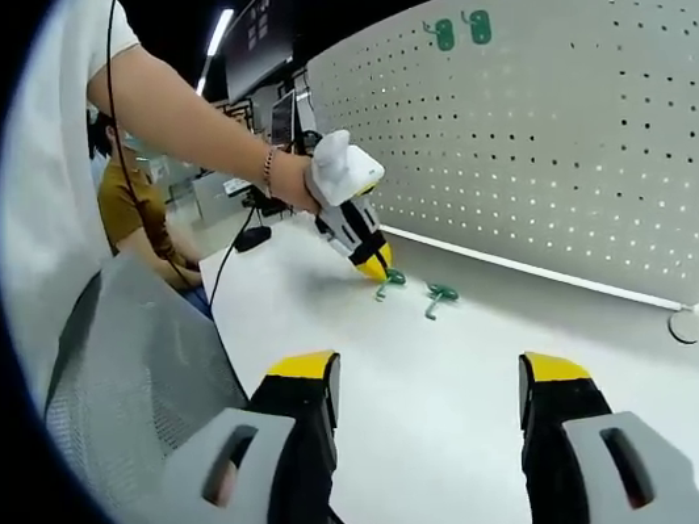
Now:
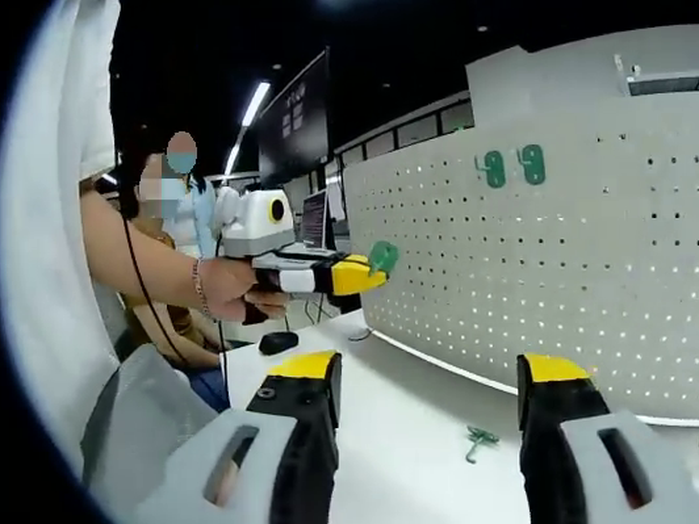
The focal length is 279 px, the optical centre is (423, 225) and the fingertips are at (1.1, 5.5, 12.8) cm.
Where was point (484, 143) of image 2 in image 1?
[436, 15]
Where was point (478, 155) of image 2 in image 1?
[430, 24]
